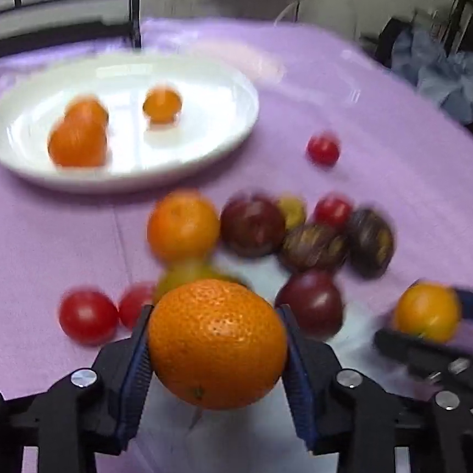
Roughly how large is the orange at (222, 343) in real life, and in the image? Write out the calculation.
Physical size ≈ 4.1 cm
Opposite edges: (148, 348), (286, 340)
Size in the image = √((286 - 148)² + (348 - 340)²) = 138 px
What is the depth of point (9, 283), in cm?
17.8
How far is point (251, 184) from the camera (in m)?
0.263
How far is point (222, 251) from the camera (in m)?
0.213
